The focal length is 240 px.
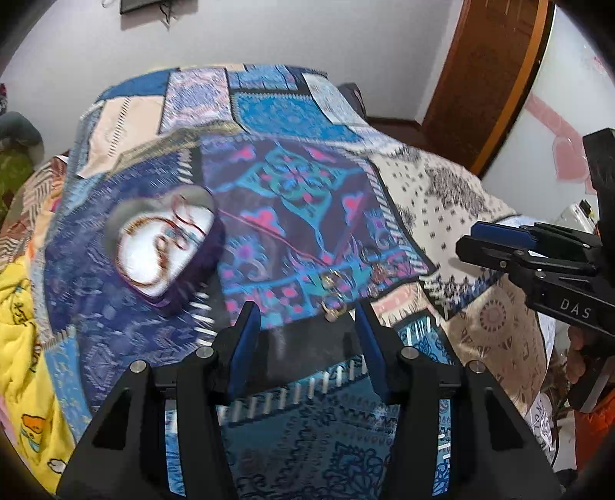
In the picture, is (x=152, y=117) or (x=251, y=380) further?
(x=152, y=117)

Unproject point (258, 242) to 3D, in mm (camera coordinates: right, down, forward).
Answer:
(-41, -4, 195)

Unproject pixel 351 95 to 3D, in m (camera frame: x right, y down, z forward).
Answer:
(0.281, -0.984, 1.286)

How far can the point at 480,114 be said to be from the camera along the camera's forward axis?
3.926 ft

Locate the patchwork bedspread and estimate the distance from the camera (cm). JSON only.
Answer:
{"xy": [441, 199], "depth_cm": 24.8}

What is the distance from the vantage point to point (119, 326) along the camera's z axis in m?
0.126

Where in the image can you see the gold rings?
[331,315]

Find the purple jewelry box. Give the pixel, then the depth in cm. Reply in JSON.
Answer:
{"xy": [165, 245], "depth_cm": 14.9}

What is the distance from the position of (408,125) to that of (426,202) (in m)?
2.142

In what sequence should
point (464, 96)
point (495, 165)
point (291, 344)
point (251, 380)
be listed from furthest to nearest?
point (464, 96) → point (495, 165) → point (291, 344) → point (251, 380)

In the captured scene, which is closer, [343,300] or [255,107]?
[343,300]

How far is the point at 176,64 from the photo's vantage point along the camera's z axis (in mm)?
831

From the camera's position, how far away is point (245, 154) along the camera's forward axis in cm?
23.6

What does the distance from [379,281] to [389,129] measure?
6.529ft

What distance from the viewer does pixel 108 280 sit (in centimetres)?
14.3

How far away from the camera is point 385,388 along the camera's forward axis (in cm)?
6.3

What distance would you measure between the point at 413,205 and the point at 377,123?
6.092ft

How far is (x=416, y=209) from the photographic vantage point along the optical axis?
26.2 centimetres

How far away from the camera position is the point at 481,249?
12.5 cm

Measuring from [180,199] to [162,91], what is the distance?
0.523 meters
